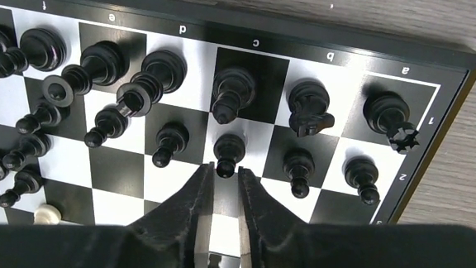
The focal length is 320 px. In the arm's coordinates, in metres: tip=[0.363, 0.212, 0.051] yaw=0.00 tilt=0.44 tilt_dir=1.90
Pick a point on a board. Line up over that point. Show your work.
Board: pixel (108, 184)
Going straight down, the gripper lands at: (224, 174)
Gap right in the image ≈ -0.070 m
Gap up in the image ≈ -0.025 m
Image right, in the arm's axes = (cos(yaw), sin(yaw)) = (cos(0.00), sin(0.00)) = (1.000, 0.000)
Image up, in the arm's axes = (-sin(yaw), cos(yaw)) = (0.000, 1.000)
Move = gap right · image right + gap up · image up = -0.070 · (1.000, 0.000) + (-0.025) · (0.000, 1.000) = (-0.070, -0.025) m
New position = tip + move = (0.363, 0.212) + (-0.070, -0.025) = (0.293, 0.187) m
Distance to move = √((-0.070)² + (-0.025)²) = 0.074 m
Lined up before the move (within 0.02 m)? 0.074 ≥ 0.02, so no
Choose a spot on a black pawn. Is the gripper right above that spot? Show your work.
Black pawn: pixel (299, 166)
Going straight down, the gripper lands at: (224, 174)
Gap right in the image ≈ 0.035 m
Gap up in the image ≈ 0.000 m
Image right, in the arm's axes = (cos(yaw), sin(yaw)) = (cos(0.00), sin(0.00)) = (1.000, 0.000)
Image up, in the arm's axes = (-sin(yaw), cos(yaw)) = (0.000, 1.000)
Move = gap right · image right + gap up · image up = 0.035 · (1.000, 0.000) + 0.000 · (0.000, 1.000) = (0.035, 0.000) m
New position = tip + move = (0.363, 0.212) + (0.035, 0.000) = (0.398, 0.212) m
Distance to move = √(0.035² + 0.000²) = 0.035 m
Lined up (within 0.02 m)? 0.035 ≥ 0.02, so no
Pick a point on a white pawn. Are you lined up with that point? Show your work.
White pawn: pixel (45, 214)
Going straight down, the gripper lands at: (224, 174)
Gap right in the image ≈ -0.112 m
Gap up in the image ≈ -0.048 m
Image right, in the arm's axes = (cos(yaw), sin(yaw)) = (cos(0.00), sin(0.00)) = (1.000, 0.000)
Image up, in the arm's axes = (-sin(yaw), cos(yaw)) = (0.000, 1.000)
Move = gap right · image right + gap up · image up = -0.112 · (1.000, 0.000) + (-0.048) · (0.000, 1.000) = (-0.112, -0.048) m
New position = tip + move = (0.363, 0.212) + (-0.112, -0.048) = (0.251, 0.164) m
Distance to move = √((-0.112)² + (-0.048)²) = 0.122 m
Lined up (within 0.02 m)? 0.122 ≥ 0.02, so no
